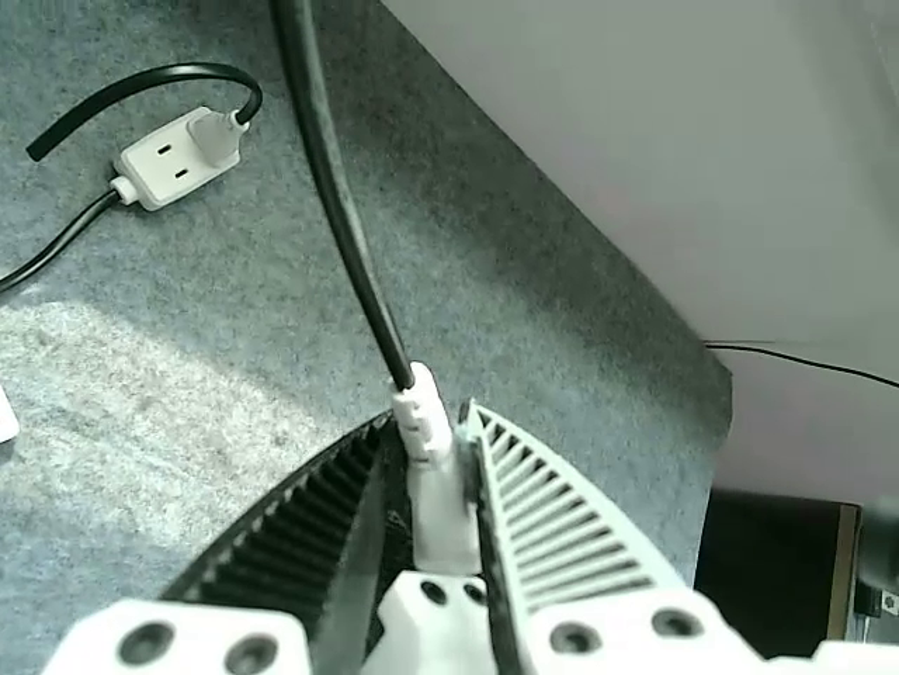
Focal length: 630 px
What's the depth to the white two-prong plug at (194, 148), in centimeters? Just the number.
29.7
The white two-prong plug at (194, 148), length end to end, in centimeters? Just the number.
6.3
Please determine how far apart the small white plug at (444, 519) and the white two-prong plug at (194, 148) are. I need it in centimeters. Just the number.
24.2
